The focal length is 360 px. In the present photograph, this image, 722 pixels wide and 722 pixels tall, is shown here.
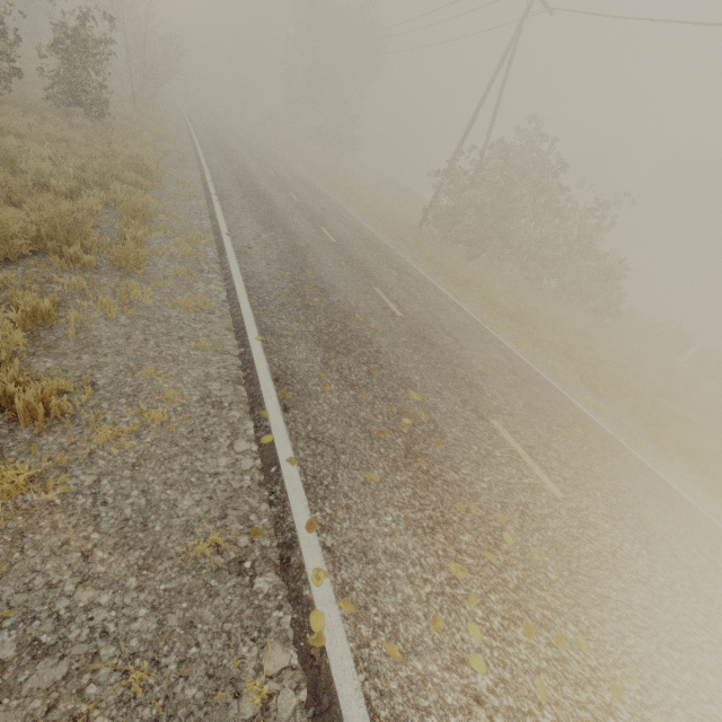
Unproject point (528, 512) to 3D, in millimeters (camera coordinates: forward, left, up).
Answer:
(4441, -2061, -1867)

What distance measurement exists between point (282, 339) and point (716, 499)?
8.97 metres

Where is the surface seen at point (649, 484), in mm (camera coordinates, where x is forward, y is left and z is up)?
(6312, -5040, -2160)

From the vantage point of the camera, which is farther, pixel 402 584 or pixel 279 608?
pixel 402 584

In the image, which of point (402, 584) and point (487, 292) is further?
point (487, 292)

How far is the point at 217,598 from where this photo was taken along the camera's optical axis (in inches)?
109

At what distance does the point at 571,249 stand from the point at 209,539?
68.8 ft

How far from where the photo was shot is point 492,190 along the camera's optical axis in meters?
18.6

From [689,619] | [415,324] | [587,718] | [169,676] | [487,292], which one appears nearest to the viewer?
[169,676]

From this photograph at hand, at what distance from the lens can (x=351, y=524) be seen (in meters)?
3.51

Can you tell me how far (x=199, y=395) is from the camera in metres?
4.44

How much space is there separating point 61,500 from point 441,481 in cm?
372

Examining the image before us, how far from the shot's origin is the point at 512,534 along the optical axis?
4.05 m

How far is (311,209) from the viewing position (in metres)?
15.4

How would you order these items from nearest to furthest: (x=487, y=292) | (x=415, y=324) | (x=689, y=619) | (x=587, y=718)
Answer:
1. (x=587, y=718)
2. (x=689, y=619)
3. (x=415, y=324)
4. (x=487, y=292)

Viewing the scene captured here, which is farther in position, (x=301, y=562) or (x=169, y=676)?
(x=301, y=562)

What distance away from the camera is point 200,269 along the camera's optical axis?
7.31 m

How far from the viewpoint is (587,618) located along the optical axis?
3.49 metres

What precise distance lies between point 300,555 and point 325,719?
1.05m

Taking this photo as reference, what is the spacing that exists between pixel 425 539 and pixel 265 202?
1306cm

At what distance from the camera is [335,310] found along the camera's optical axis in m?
7.46

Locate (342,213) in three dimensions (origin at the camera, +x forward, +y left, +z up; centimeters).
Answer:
(1756, 91, 716)
